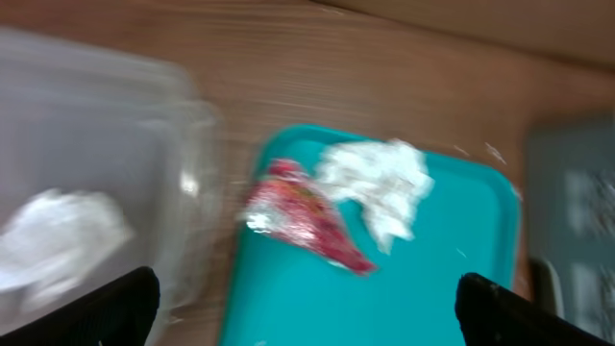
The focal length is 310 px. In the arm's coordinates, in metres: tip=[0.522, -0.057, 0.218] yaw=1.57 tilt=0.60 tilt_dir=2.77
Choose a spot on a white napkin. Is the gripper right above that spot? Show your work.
White napkin: at (370, 172)
Spot straight below the gripper: (255, 231)
Offset right in the picture ≈ 0.108 m
Offset up in the picture ≈ 0.056 m
Picture right, in the arm's axes = (cos(yaw), sin(yaw)) = (cos(1.57), sin(1.57)) = (0.001, 1.000)
Picture up, in the arm's axes = (-sin(yaw), cos(yaw)) = (-1.000, 0.001)
Move = offset right × picture right + offset up × picture up = 0.108 × (0.001, 1.000) + 0.056 × (-1.000, 0.001) = (-0.056, 0.108) m
Goal = tip + move = (0.522, -0.057) + (-0.056, 0.108) = (0.466, 0.051) m
Distance to move = √((-0.056)² + 0.108²) = 0.122 m
Lined up (within 0.02 m)? 0.122 ≥ 0.02, so no
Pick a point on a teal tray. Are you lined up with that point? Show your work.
Teal tray: at (304, 304)
Spot straight below the gripper: (255, 231)
Offset right in the picture ≈ 0.052 m
Offset up in the picture ≈ -0.076 m
Picture right, in the arm's axes = (cos(yaw), sin(yaw)) = (cos(1.57), sin(1.57)) = (0.001, 1.000)
Picture up, in the arm's axes = (-sin(yaw), cos(yaw)) = (-1.000, 0.001)
Move = offset right × picture right + offset up × picture up = 0.052 × (0.001, 1.000) + (-0.076) × (-1.000, 0.001) = (0.076, 0.052) m
Goal = tip + move = (0.522, -0.057) + (0.076, 0.052) = (0.598, -0.005) m
Distance to move = √(0.076² + 0.052²) = 0.092 m
Lined up (within 0.02 m)? 0.092 ≥ 0.02, so no
